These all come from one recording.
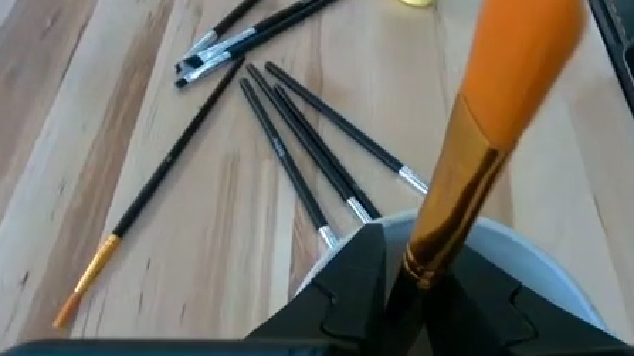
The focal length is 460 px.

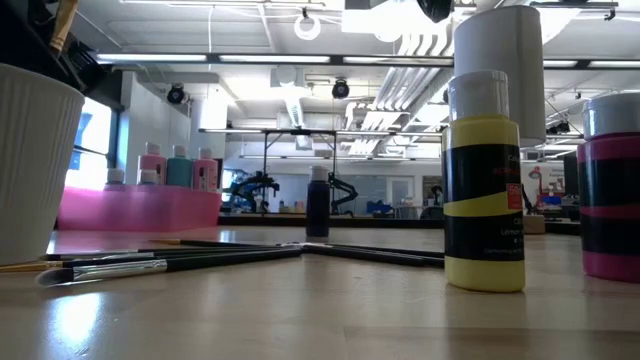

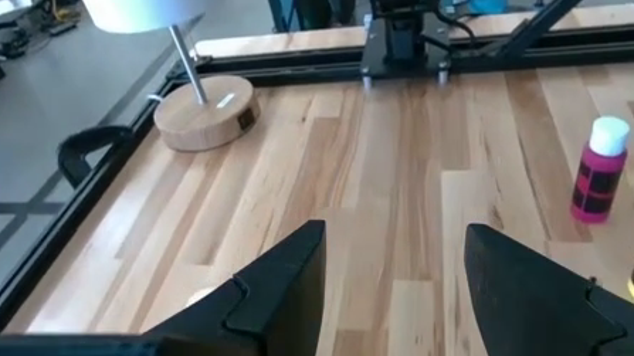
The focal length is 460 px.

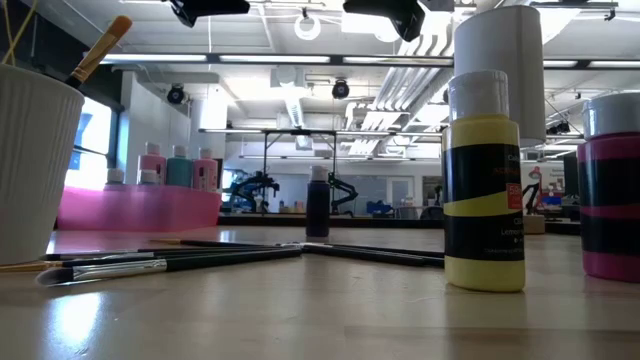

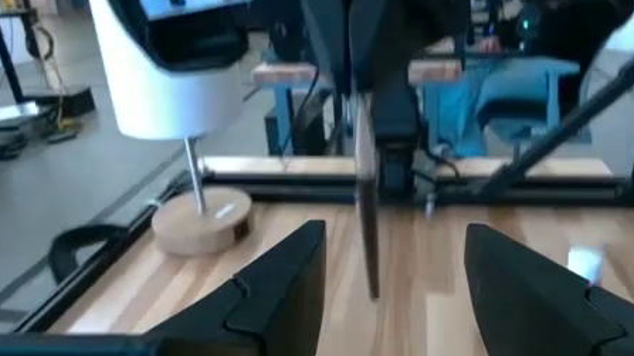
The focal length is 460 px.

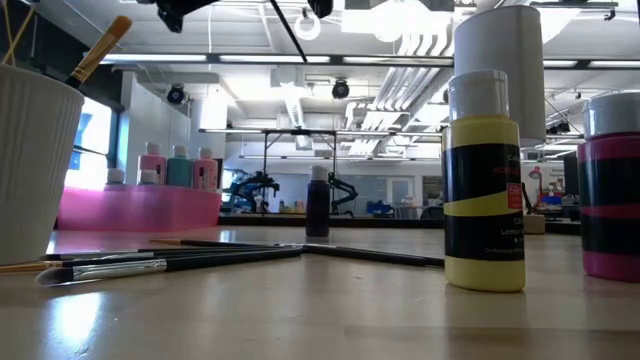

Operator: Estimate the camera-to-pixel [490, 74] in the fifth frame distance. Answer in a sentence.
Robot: From the lens, pixel [490, 74] in the fifth frame is about 212.5 centimetres away.
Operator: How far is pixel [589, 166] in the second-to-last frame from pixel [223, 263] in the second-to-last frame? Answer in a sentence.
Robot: Taking depth into account, pixel [589, 166] in the second-to-last frame and pixel [223, 263] in the second-to-last frame are 60.4 centimetres apart.
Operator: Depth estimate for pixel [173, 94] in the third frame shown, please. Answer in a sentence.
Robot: The camera sees pixel [173, 94] in the third frame shown at a depth of 67.6 centimetres.
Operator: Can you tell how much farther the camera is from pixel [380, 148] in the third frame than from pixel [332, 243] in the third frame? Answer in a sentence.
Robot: The range offset of pixel [380, 148] in the third frame beyond pixel [332, 243] in the third frame is 9.2 centimetres.
